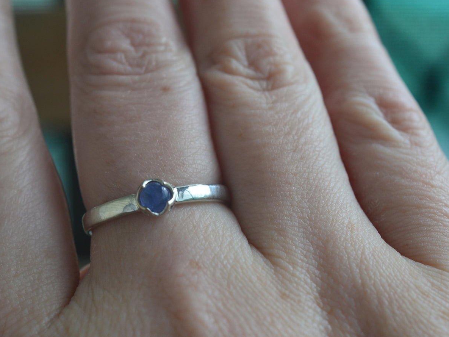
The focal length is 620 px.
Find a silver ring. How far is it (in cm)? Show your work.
Location: (152, 201)
Edges: (82, 216), (224, 186)
Size in the image = sqrt((224 - 82)^2 + (216 - 186)^2) = 145 px
Real size: about 1.9 cm
Depth = focal length * real size / size in the image = 620 * 1.9 / 145 = 8.1 cm
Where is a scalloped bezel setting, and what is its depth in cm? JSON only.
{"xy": [155, 197], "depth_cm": 8.0}
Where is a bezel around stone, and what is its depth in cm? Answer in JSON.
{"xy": [167, 204], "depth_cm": 8.0}
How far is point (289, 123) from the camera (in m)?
0.090
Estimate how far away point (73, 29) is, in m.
0.099
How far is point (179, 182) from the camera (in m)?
0.084
